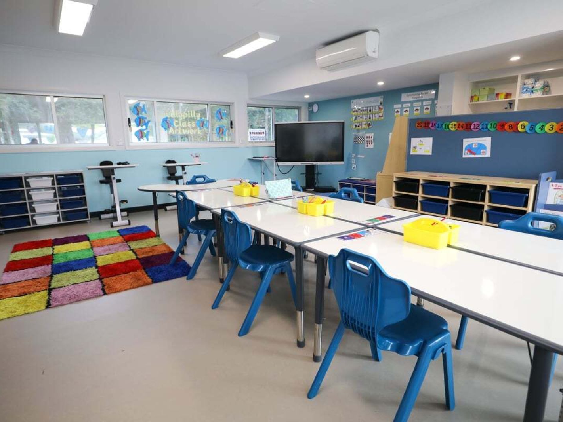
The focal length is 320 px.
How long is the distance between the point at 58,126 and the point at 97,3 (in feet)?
9.41

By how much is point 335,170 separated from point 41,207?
5.55m

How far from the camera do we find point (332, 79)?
491 centimetres

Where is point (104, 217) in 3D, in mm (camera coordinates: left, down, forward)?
(3084, 106, 5649)

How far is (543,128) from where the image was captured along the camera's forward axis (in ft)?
10.9

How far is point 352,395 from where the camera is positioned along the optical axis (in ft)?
5.40

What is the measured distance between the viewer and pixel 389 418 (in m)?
1.50

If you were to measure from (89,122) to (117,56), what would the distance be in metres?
1.23

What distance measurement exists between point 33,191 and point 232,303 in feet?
13.7

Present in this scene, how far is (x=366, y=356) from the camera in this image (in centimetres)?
194

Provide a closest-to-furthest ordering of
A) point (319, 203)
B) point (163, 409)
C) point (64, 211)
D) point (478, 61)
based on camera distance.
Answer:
point (163, 409) < point (319, 203) < point (478, 61) < point (64, 211)

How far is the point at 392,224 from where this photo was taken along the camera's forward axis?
2.15m

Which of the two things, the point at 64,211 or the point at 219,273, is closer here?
the point at 219,273

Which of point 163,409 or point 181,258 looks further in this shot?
point 181,258

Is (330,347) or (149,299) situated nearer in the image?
(330,347)

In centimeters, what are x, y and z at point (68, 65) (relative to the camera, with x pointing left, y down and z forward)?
(341, -232, 521)

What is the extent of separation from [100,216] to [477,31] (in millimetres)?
6034

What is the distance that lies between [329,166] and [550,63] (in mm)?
4380

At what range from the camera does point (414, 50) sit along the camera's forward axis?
3747 millimetres

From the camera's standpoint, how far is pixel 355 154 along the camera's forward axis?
676cm

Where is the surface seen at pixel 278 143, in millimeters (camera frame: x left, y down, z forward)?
(62, -1440, 6809)

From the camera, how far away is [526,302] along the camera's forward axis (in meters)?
1.09

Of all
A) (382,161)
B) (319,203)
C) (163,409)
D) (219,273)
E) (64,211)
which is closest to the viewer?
(163,409)
